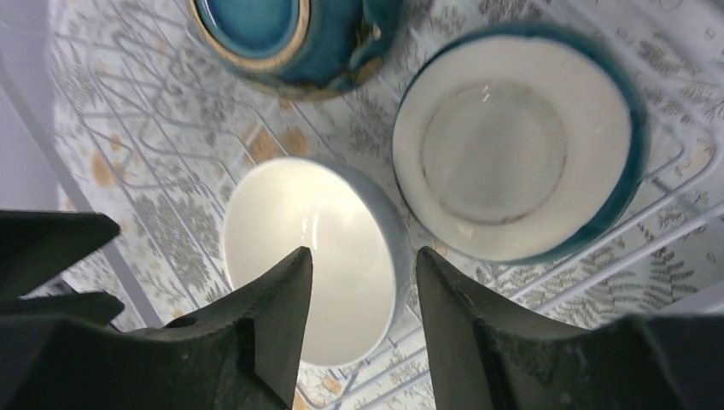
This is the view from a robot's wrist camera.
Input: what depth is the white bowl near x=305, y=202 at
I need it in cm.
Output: 20.7
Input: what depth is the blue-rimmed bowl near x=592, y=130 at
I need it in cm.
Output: 12.8
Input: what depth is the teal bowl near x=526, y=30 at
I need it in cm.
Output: 14.2
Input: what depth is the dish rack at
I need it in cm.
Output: 29.9
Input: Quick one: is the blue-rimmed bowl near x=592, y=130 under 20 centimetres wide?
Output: yes
